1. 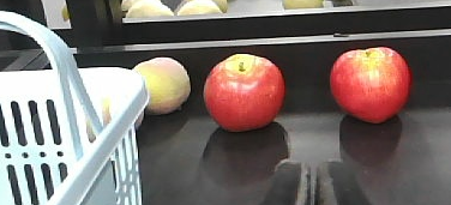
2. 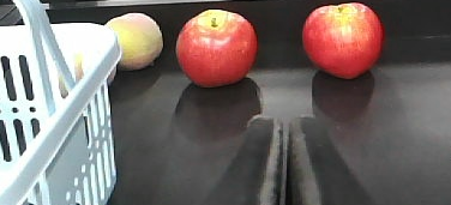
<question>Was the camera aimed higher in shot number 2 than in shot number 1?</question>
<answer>No.</answer>
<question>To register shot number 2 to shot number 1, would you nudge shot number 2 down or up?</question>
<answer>Down.</answer>
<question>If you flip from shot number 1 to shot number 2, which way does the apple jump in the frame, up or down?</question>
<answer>Up.</answer>
